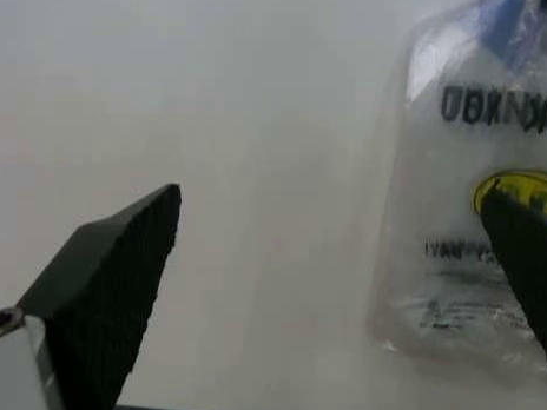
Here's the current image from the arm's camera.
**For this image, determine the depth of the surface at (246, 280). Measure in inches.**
21.9 inches, roughly.

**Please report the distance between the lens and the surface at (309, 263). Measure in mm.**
542 millimeters, roughly.

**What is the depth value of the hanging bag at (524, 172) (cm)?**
The hanging bag at (524, 172) sits about 44.2 centimeters away.

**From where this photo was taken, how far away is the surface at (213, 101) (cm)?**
49.2 centimeters from the camera.

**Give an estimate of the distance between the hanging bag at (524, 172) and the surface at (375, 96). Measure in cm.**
Best guess: 19.3 centimeters.

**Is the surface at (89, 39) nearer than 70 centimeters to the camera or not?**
yes

